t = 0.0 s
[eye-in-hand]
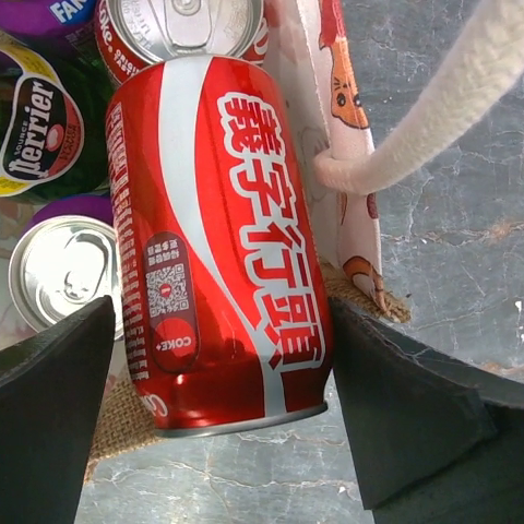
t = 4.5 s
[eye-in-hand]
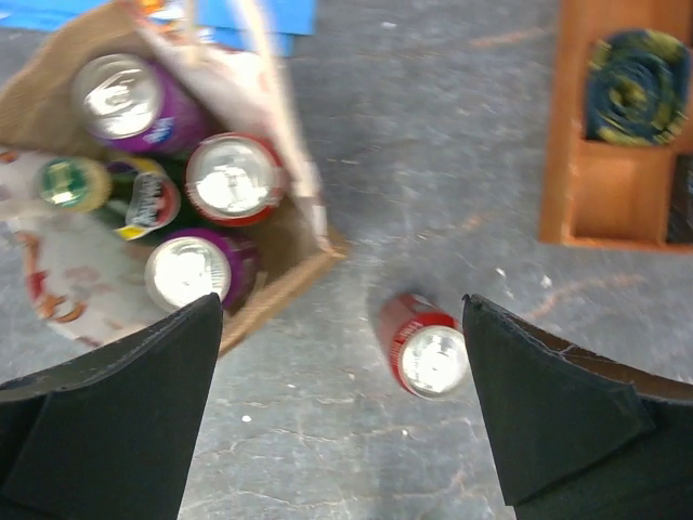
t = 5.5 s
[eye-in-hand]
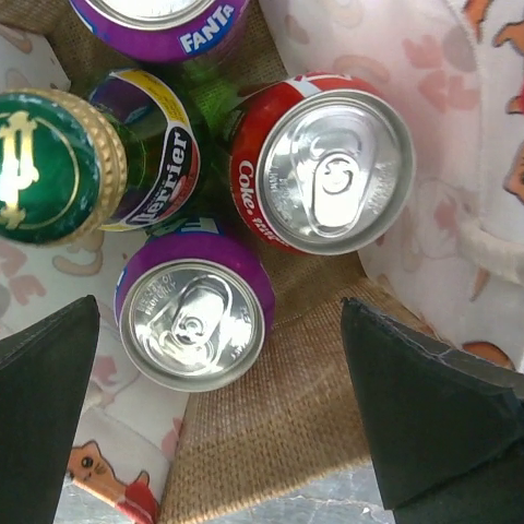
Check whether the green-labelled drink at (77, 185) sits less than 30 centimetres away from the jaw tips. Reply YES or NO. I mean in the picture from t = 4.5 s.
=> YES.
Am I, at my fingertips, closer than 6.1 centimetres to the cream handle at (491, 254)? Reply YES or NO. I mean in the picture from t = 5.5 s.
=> NO.
